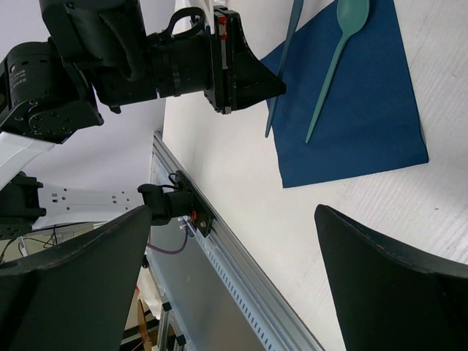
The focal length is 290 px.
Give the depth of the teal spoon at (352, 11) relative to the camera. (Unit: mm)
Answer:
about 294 millimetres
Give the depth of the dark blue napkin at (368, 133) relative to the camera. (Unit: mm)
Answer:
about 305 millimetres
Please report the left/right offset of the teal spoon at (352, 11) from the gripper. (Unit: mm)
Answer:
right 123 millimetres
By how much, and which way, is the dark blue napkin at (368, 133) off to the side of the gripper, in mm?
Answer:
right 144 millimetres
